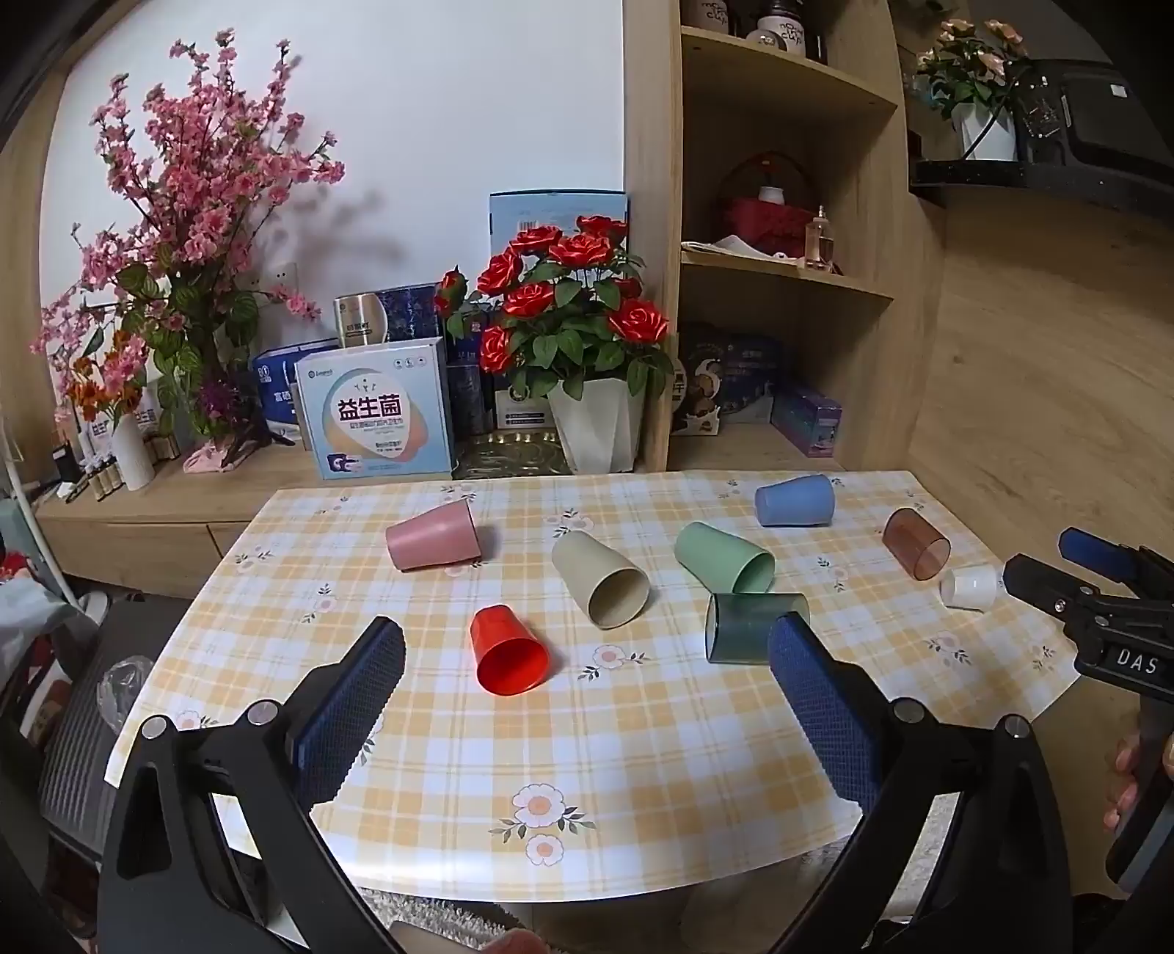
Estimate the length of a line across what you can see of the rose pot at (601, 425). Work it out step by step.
True size: about 13.2 cm
Edge pixels: (557, 429), (639, 424)
Apparent size = sqrt((639 - 557)^2 + (429 - 424)^2) = 82 px
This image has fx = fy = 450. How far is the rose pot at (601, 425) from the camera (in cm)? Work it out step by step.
Distance from the camera = focal length * true size / apparent size = 450 * 13.2 / 82 = 72.4 cm
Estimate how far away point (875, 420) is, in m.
0.713
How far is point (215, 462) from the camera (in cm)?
81.7
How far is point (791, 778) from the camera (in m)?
0.283
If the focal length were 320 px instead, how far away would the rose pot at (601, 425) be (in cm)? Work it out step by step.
Distance from the camera = focal length * true size / apparent size = 320 * 13.2 / 82 = 51.5 cm
